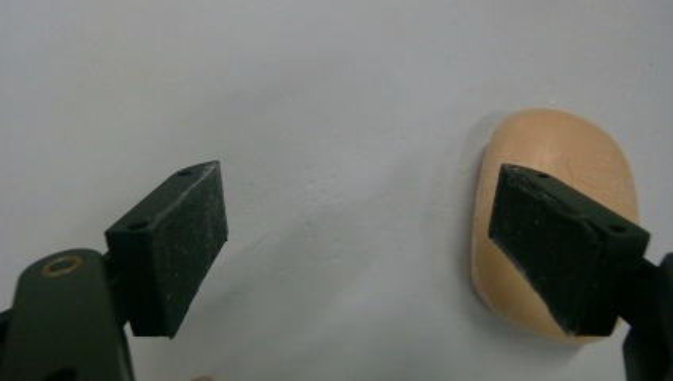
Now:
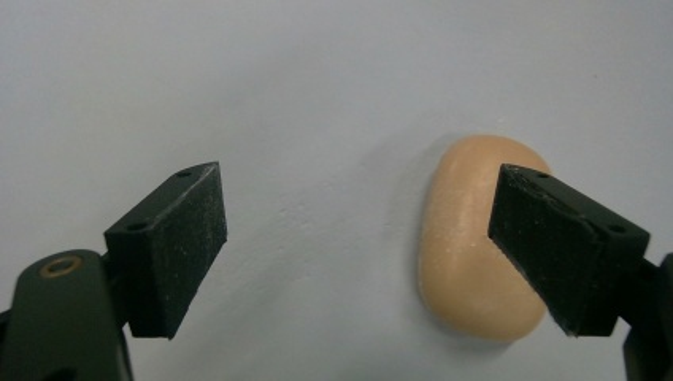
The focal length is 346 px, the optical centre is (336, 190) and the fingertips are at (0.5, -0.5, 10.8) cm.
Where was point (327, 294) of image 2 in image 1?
[362, 279]
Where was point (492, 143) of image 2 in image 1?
[550, 119]
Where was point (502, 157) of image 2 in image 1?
[562, 134]
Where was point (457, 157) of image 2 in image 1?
[511, 133]
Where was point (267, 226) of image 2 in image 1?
[292, 198]
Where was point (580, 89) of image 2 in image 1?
[633, 76]
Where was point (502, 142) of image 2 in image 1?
[561, 118]
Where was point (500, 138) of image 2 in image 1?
[558, 115]
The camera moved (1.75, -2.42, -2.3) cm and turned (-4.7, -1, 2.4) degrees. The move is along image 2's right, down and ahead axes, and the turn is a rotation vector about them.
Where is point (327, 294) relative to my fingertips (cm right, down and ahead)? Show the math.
Match in image 1: (362, 279)
Lens distortion: small
With the camera's turn undone = (362, 279) rotated by (4.7, 1, -2.4) degrees = (371, 248)
Parallax in y = 248 - 294 = -46 px
Pixels from centre = 248 - 190 = 58 px
Depth = (focal length * move down - pixels from centre * move ahead) / parallax = (346 * (-2.42) - 58 * (-2.3)) / (-46) = (-837.32 - (-133.4)) / (-46) = -703.92 / (-46) = 15.3 cm
Right of the camera = (x - centre x) * depth / focal length = (327 - 336) * 15.3 / 346 = -0.4 cm
Down from the camera = (y - centre y) * depth / focal length = (294 - 190) * 15.3 / 346 = 4.6 cm
Offset = (right, down, depth) - fingertips = (-0.4, 4.6, 15.3) - (0.5, -0.5, 10.8) = (-0.9, 5.1, 4.5) cm
Between the fingers? no
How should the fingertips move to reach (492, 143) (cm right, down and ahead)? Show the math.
Match in image 1: (550, 119)
Lens distortion: small
With the camera's turn undone = (550, 119) rotated by (4.7, 1, -2.4) degrees = (559, 78)
Parallax in x = 559 - 492 = 67 px
Pixels from centre = 559 - 336 = 223 px
Depth = (focal length * move right - pixels from centre * move ahead) / parallax = (346 * 1.75 - 223 * (-2.3)) / 67 = (605.5 - (-512.9)) / 67 = 1118.4 / 67 = 16.7 cm
Right of the camera = (x - centre x) * depth / focal length = (492 - 336) * 16.7 / 346 = 7.5 cm
Down from the camera = (y - centre y) * depth / focal length = (143 - 190) * 16.7 / 346 = -2.3 cm
Offset = (right, down, depth) - fingertips = (7.5, -2.3, 16.7) - (0.5, -0.5, 10.8) = (7.0, -1.8, 5.9) cm
Between the fingers? no
